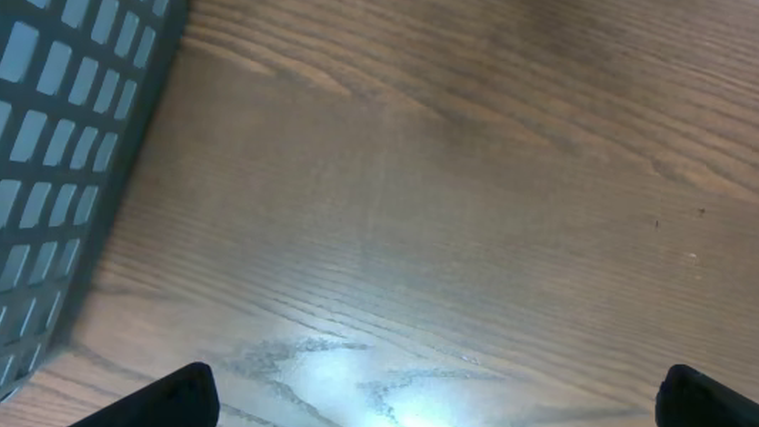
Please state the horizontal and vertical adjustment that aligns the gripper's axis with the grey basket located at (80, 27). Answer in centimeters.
Left 18.5 centimeters, up 6.1 centimeters.
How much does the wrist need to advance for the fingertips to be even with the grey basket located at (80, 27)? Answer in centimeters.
18.7 centimeters.
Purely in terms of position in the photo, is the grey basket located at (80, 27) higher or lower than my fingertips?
Higher.
